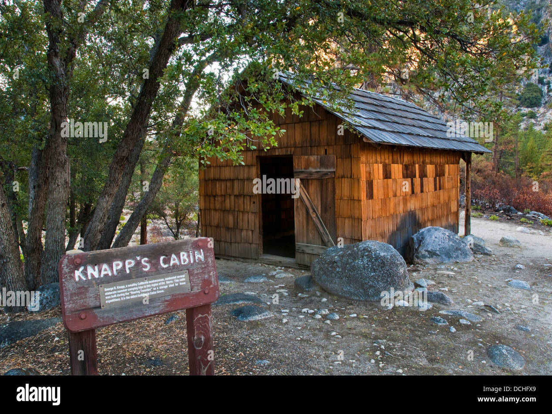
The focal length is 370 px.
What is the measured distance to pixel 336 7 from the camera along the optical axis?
6.12 m

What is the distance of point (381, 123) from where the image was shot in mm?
8577

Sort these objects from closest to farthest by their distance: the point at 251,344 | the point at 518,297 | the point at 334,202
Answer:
the point at 251,344
the point at 518,297
the point at 334,202

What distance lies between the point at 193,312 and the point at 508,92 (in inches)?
1056

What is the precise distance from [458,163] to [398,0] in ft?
25.3

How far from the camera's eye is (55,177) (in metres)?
6.64

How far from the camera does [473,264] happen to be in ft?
29.0

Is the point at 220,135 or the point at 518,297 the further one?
the point at 518,297

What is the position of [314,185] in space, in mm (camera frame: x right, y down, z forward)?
(885, -486, 8343)

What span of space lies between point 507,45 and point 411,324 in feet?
15.1

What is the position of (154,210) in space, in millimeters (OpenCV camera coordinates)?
(-6040, 184, 18332)

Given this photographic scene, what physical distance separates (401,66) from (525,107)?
55.9m

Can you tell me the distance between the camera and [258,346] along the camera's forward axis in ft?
15.1

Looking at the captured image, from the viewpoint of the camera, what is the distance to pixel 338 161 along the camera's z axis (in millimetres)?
7874

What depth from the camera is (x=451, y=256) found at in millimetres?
8989

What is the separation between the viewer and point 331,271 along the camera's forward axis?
21.8 feet

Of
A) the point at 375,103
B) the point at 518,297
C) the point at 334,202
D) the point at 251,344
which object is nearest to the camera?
the point at 251,344

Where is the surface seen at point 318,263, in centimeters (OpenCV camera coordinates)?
(81, 106, 697)

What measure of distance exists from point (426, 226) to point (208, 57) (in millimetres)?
7530

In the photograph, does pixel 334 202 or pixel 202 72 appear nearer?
pixel 202 72

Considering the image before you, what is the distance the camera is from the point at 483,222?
16.1m

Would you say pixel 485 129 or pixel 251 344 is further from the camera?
pixel 485 129
